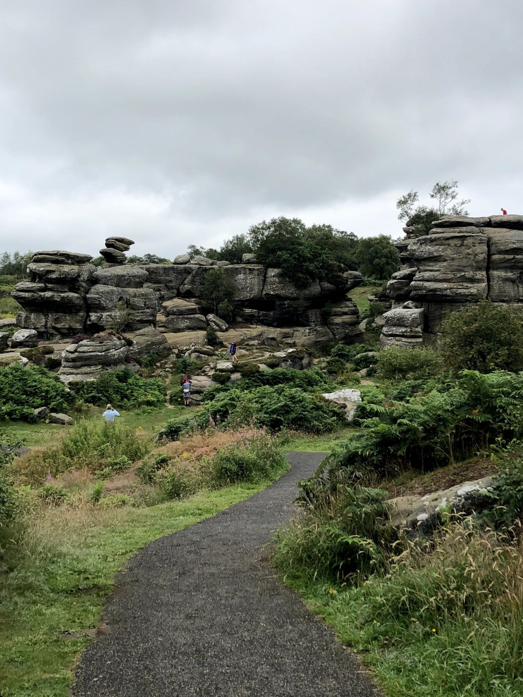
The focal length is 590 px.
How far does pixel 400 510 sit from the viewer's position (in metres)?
8.56

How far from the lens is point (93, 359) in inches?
1491

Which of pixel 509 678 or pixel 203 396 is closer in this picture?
pixel 509 678

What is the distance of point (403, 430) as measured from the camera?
34.4 feet

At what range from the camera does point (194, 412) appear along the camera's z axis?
2796cm

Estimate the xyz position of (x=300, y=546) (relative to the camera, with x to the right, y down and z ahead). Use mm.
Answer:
(595, 2963, 8990)

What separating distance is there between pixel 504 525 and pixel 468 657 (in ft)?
6.79

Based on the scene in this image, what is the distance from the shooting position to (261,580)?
28.7ft

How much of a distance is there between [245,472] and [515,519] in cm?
1086

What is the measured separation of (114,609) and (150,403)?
86.0ft

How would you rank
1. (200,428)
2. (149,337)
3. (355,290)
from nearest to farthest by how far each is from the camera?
(200,428)
(149,337)
(355,290)

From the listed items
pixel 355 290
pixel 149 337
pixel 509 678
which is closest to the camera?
pixel 509 678

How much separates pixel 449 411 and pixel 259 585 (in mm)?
4414

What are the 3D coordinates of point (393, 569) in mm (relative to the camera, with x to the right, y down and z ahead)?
(1588, 2624, 7122)

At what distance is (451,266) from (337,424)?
2005 centimetres

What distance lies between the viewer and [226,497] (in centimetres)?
1496

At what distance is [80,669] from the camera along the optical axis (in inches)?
243

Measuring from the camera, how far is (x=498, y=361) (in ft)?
67.2

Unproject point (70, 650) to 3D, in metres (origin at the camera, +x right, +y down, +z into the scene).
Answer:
(-2.03, 3.22, 6.59)

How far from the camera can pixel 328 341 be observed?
162 ft

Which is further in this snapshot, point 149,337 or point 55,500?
point 149,337

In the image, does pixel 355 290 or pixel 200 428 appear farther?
pixel 355 290

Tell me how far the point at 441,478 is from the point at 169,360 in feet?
119
